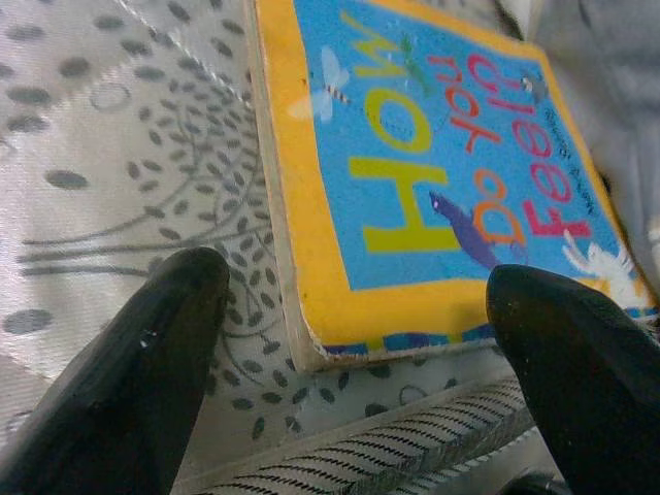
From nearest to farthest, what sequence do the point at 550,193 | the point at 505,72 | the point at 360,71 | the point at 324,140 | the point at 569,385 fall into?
the point at 569,385 < the point at 324,140 < the point at 360,71 < the point at 550,193 < the point at 505,72

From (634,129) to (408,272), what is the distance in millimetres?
160

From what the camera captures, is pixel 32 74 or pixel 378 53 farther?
pixel 378 53

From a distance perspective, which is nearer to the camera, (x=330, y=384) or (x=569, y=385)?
(x=569, y=385)

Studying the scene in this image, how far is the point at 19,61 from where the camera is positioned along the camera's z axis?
0.108m

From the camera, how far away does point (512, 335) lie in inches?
3.69

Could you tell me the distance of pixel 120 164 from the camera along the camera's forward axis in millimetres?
108

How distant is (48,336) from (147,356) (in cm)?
3.9

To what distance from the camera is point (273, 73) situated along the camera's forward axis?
5.38 inches

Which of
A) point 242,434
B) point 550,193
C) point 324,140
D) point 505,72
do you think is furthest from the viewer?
point 505,72

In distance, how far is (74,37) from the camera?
117 mm

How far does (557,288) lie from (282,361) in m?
0.064

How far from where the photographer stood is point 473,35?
21.1 centimetres

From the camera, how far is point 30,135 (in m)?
0.102

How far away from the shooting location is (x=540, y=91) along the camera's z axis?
0.221 metres

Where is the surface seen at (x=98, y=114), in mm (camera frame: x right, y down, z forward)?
(-62, -35, 111)

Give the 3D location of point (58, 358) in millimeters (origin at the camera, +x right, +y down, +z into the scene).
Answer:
(-56, 23, 85)

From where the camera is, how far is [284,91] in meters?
0.135

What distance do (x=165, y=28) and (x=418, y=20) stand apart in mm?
112

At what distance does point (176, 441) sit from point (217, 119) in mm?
88

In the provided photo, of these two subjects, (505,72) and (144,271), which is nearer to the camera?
(144,271)

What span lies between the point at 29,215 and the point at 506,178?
0.159 metres

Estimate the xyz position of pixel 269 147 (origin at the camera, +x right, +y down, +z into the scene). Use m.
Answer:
(-0.018, -0.029, 0.125)
